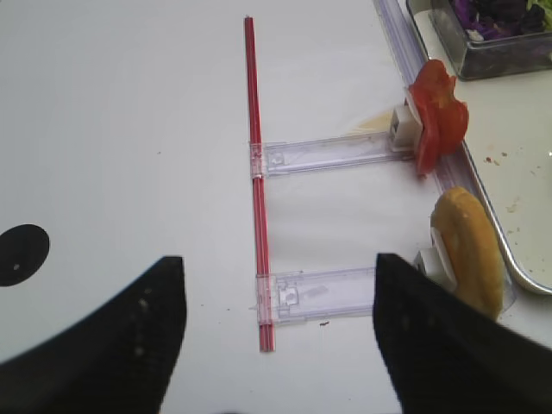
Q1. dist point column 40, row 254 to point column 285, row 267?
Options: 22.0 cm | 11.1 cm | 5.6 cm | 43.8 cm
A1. 22.0 cm

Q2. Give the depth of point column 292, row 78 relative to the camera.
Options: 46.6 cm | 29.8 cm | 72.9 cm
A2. 46.6 cm

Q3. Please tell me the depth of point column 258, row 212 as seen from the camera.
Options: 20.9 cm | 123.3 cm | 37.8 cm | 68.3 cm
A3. 37.8 cm

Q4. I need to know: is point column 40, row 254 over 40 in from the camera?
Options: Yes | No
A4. No

